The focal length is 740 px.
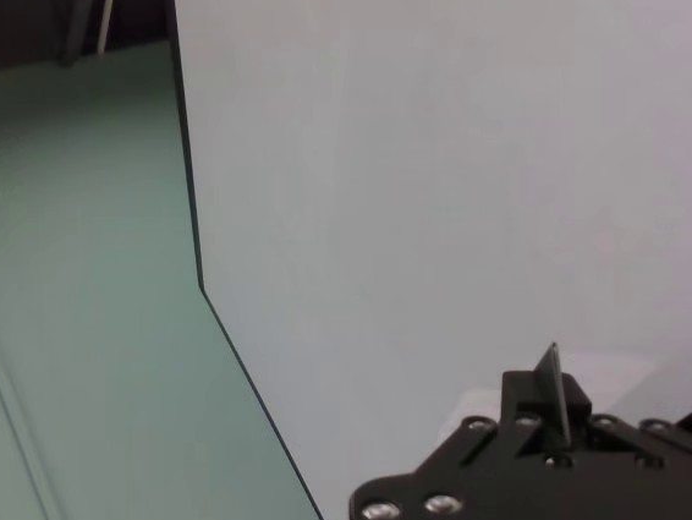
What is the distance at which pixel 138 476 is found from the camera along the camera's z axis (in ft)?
4.965

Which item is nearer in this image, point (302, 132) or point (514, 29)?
point (514, 29)

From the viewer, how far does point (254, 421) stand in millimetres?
1613

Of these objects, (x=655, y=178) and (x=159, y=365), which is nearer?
(x=655, y=178)

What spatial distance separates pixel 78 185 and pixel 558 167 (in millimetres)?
1768

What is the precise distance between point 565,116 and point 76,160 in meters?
1.822

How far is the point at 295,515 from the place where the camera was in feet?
5.026

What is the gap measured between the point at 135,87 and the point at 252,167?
5.314 feet

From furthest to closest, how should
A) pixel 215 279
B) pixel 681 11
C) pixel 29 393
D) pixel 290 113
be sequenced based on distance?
pixel 29 393 → pixel 215 279 → pixel 290 113 → pixel 681 11

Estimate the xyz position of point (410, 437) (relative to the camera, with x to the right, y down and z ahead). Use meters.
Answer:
(0.039, 0.107, 0.444)

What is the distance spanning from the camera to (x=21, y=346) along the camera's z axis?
1.606m

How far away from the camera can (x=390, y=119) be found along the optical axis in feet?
1.055

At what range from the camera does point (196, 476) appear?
153.3 centimetres

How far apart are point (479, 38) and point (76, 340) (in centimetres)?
154.9

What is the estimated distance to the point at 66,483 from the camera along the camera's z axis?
1484 mm

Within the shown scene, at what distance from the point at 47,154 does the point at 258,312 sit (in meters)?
1.357

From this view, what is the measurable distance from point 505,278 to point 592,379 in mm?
50

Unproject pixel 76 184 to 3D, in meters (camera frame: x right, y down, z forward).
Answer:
(-0.662, -0.186, 1.840)

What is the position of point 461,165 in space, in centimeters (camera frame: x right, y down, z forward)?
(4.4, -3.6, 28.2)

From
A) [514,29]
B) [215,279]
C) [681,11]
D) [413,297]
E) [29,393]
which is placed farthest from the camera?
[29,393]

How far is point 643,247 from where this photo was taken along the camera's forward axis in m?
0.211

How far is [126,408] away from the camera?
157.9cm

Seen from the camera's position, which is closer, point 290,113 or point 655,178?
point 655,178
